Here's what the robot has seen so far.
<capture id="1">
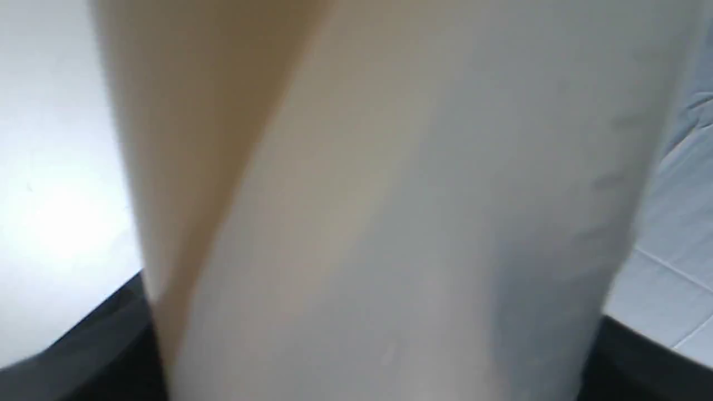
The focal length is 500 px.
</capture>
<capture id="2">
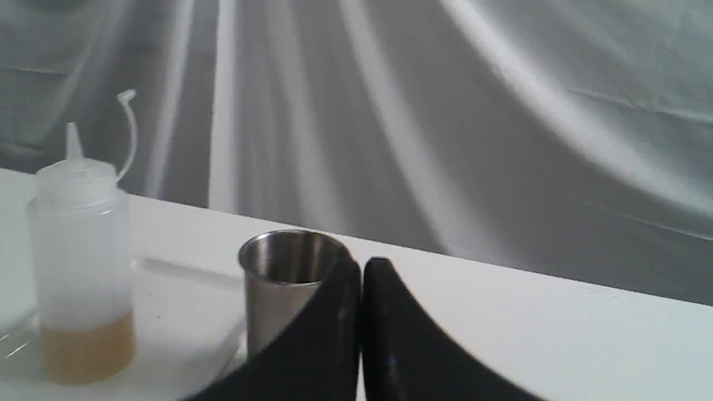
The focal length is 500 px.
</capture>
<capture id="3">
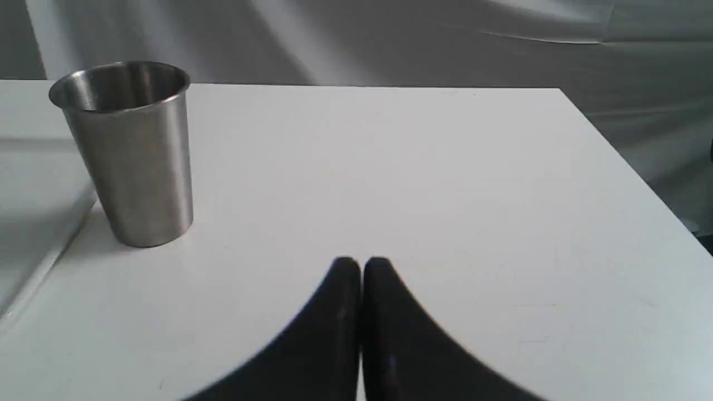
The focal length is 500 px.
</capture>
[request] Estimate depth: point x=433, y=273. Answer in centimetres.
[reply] 39.0 cm
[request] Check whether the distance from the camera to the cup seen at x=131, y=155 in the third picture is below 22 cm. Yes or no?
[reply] no
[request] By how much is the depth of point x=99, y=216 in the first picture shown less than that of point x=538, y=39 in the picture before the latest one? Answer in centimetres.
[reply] 53.4 cm
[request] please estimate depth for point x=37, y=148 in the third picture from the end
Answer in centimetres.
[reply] 27.0 cm
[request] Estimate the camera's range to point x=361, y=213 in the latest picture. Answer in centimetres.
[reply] 45.0 cm
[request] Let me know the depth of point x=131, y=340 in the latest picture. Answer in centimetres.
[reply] 31.6 cm
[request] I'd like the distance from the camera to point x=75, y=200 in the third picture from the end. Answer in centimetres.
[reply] 32.1 cm
